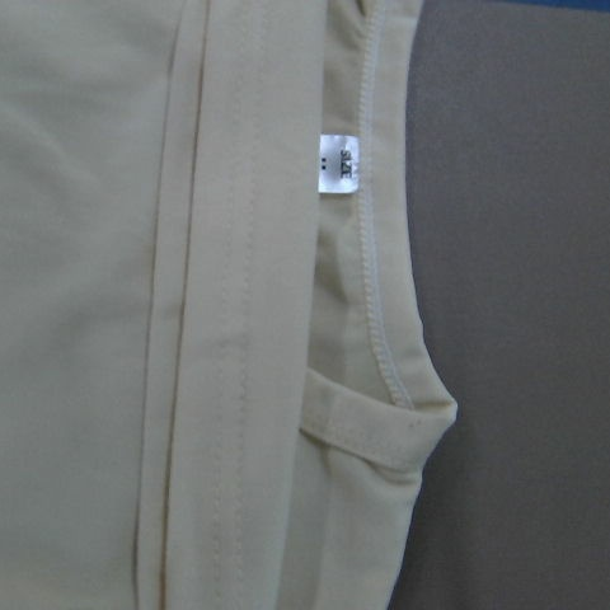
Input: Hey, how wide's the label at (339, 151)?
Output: 12 millimeters, roughly.
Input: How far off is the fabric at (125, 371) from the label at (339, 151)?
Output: They're about 99 millimeters apart.
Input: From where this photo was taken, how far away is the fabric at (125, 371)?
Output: It's 176 millimeters away.
